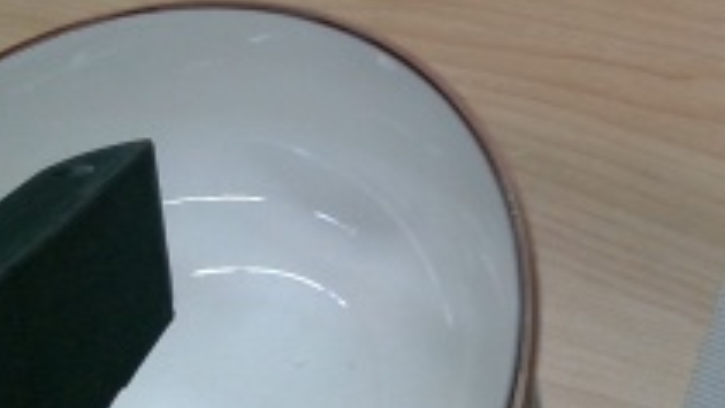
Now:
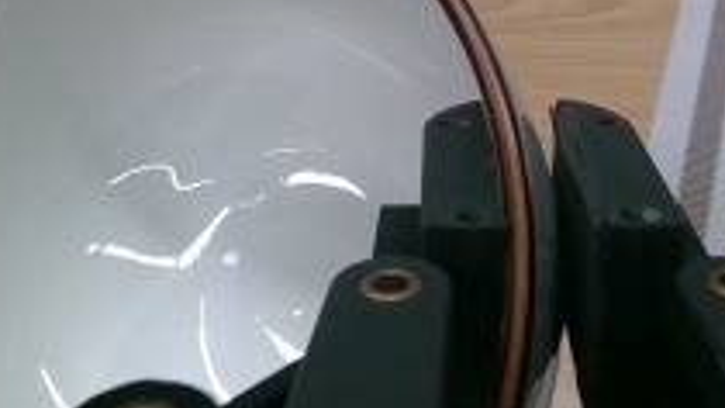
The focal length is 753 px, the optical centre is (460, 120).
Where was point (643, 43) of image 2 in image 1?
out of view
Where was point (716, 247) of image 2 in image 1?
out of view
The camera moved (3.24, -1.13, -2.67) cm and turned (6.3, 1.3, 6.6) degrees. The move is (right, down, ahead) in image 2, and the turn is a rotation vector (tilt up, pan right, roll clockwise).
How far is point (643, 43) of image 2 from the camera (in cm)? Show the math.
Same point in image 1: out of view, so can't triangulate
Depth by eye ≈ 32.1 cm
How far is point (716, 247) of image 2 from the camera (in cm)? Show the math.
Same point in image 1: out of view, so can't triangulate
Depth by eye ≈ 25.0 cm
